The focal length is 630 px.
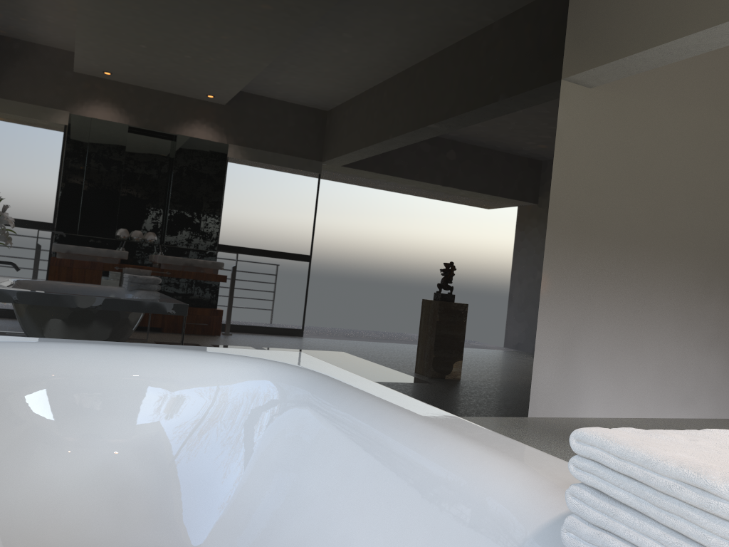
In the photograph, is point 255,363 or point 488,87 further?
point 488,87

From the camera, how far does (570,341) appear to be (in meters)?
4.41

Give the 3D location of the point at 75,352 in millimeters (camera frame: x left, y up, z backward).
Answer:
(847, -249, -1851)

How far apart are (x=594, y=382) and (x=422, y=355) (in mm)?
1452

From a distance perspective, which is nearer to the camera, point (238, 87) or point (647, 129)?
point (238, 87)

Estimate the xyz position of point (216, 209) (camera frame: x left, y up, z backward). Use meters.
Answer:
(0.78, 0.30, -3.33)

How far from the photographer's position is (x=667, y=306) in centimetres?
482

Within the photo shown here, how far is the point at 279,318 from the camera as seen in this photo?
11.5 ft

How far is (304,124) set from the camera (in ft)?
11.6

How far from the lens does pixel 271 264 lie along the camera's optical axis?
3467 mm

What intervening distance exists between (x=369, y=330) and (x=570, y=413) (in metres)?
1.71

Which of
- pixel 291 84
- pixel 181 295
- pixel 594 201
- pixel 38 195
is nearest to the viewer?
pixel 38 195

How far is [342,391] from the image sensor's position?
1.62m

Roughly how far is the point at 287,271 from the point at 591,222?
228 centimetres

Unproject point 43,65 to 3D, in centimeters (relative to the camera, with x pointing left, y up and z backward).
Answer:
(151, 95, -297)

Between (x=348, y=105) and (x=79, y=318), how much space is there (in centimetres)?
185

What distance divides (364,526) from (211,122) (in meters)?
2.56

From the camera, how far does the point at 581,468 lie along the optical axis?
724mm

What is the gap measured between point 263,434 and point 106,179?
1872 mm

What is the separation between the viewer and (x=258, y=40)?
3.41 m

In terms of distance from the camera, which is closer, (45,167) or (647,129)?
(45,167)

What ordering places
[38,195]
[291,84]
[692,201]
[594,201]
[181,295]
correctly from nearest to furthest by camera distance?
[38,195] < [181,295] < [291,84] < [594,201] < [692,201]

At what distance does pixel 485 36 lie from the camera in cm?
405
